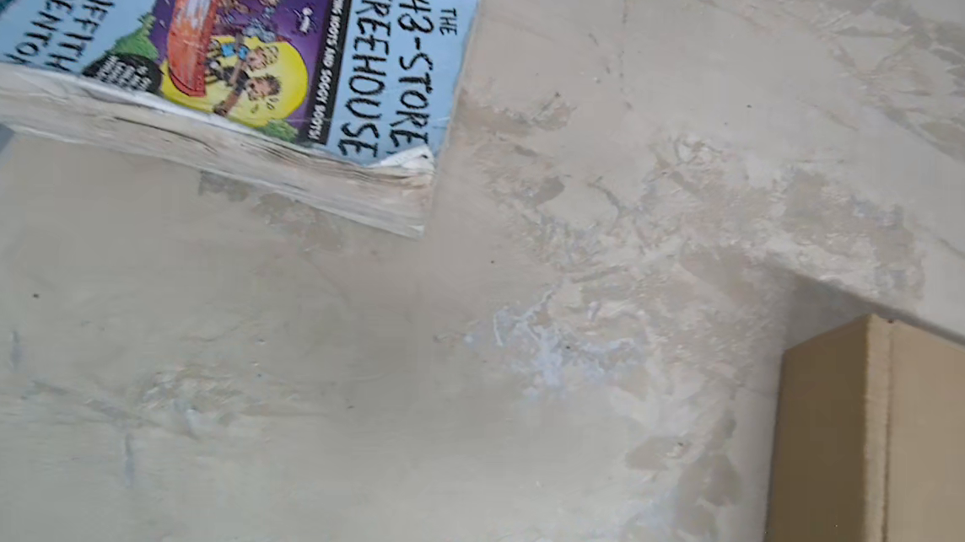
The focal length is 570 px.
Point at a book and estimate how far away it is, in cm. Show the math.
Position in the image: (207, 45)
Edge pixels: (15, 0), (451, 116)
Span in pixels = sqrt((451 - 15)**2 + (116 - 0)**2) = 451 px
Actual span ~ 19.5 cm
Distance from the camera = focal length * actual span / span in pixels = 570 * 19.5 / 451 = 24.6 cm
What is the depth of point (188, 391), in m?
0.222
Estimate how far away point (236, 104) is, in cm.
23.7
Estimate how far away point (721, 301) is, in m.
0.262
